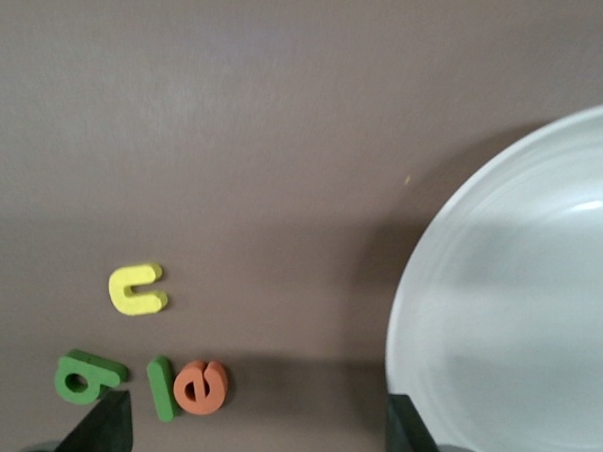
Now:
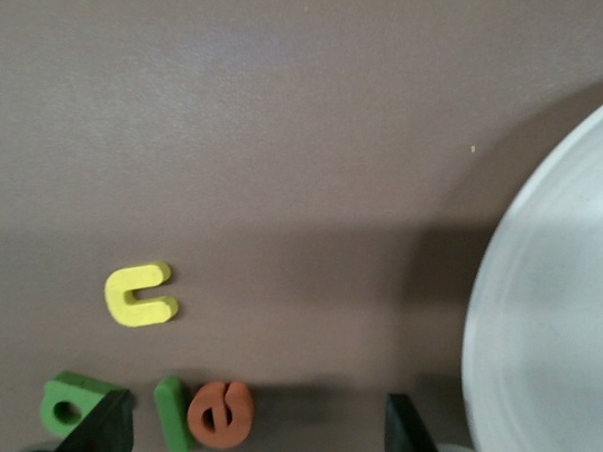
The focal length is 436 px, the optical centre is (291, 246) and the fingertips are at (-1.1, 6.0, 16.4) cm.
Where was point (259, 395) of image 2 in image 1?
[232, 371]
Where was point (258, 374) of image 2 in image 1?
[231, 354]
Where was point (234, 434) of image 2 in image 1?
[211, 403]
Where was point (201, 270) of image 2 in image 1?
[187, 270]
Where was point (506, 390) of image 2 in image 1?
[427, 366]
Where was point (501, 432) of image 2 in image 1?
[422, 404]
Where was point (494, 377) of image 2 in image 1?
[416, 354]
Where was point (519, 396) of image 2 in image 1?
[439, 374]
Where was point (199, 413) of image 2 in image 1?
[183, 385]
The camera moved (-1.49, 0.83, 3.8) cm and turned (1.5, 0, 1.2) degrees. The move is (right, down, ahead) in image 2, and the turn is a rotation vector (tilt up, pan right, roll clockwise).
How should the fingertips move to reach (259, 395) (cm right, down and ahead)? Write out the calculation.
Match in image 1: (232, 371)
Lens distortion: small
With the camera's turn undone = (232, 371) rotated by (-1.5, 0, -1.2) degrees = (234, 385)
Parallax in x = 234 - 259 = -25 px
Pixels from centre = 234 - 291 = -57 px
Depth = (focal length * move right - pixels from centre * move ahead) / parallax = (436 * (-1.49) - (-57) * 3.8) / (-25) = (-649.64 - (-216.6)) / (-25) = -433.04 / (-25) = 17.3 cm
Right of the camera = (x - centre x) * depth / focal length = (259 - 291) * 17.3 / 436 = -1.3 cm
Down from the camera = (y - centre y) * depth / focal length = (395 - 246) * 17.3 / 436 = 5.9 cm
Offset = (right, down, depth) - fingertips = (-1.3, 5.9, 17.3) - (-1.1, 6.0, 16.4) = (-0.2, -0.1, 0.9) cm
Would closing now pinch that exact spot? maybe
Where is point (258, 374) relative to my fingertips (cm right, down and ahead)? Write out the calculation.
Match in image 1: (231, 354)
Lens distortion: small
With the camera's turn undone = (231, 354) rotated by (-1.5, 0, -1.2) degrees = (233, 367)
Parallax in x = 233 - 258 = -25 px
Pixels from centre = 233 - 291 = -58 px
Depth = (focal length * move right - pixels from centre * move ahead) / parallax = (436 * (-1.49) - (-58) * 3.8) / (-25) = (-649.64 - (-220.4)) / (-25) = -429.24 / (-25) = 17.2 cm
Right of the camera = (x - centre x) * depth / focal length = (258 - 291) * 17.2 / 436 = -1.3 cm
Down from the camera = (y - centre y) * depth / focal length = (374 - 246) * 17.2 / 436 = 5.0 cm
Offset = (right, down, depth) - fingertips = (-1.3, 5.0, 17.2) - (-1.1, 6.0, 16.4) = (-0.2, -1.0, 0.8) cm
Would closing now pinch that exact spot? maybe
